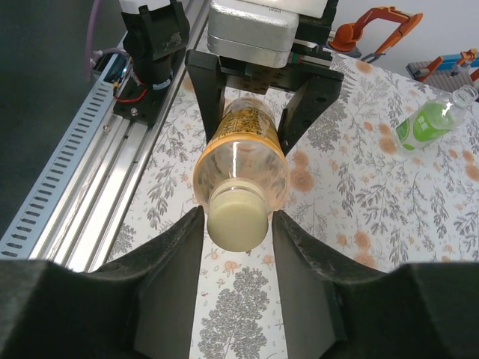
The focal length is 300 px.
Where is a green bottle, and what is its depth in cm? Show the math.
Location: (439, 115)
Opposite edges: (427, 101), (447, 132)
Size in pixels = sqrt((447 - 427)^2 + (132 - 101)^2) = 37 px
Real size: about 6.4 cm
Distance = focal length * real size / size in pixels = 300 * 6.4 / 37 = 51.9 cm
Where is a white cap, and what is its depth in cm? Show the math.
Location: (236, 224)
Opposite edges: (236, 251), (239, 179)
Size in pixels = sqrt((239 - 236)^2 + (251 - 179)^2) = 72 px
Real size: about 3.6 cm
Distance = focal length * real size / size in pixels = 300 * 3.6 / 72 = 15.0 cm
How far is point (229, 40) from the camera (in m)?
0.141
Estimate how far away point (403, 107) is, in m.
0.661
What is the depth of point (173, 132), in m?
0.499
